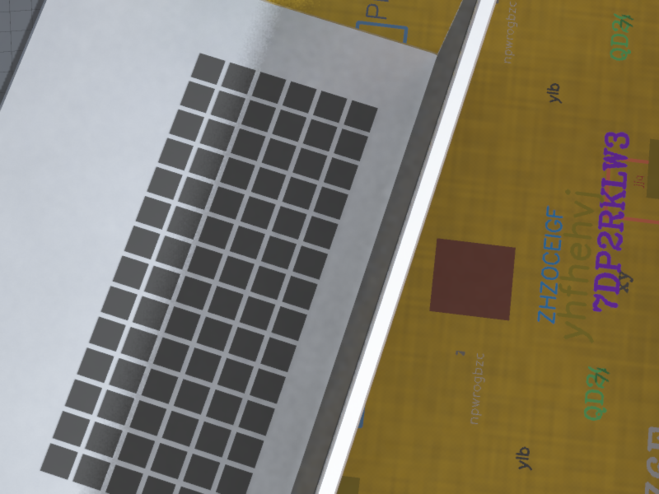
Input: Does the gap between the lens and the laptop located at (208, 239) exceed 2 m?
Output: no
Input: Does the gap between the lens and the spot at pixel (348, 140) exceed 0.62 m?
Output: yes
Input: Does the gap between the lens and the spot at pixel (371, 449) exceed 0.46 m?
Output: yes
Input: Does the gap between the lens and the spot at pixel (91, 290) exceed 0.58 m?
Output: yes
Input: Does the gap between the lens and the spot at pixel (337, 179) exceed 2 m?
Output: no
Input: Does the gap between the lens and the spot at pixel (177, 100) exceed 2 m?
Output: no
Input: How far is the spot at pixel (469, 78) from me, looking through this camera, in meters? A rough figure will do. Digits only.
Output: 0.75
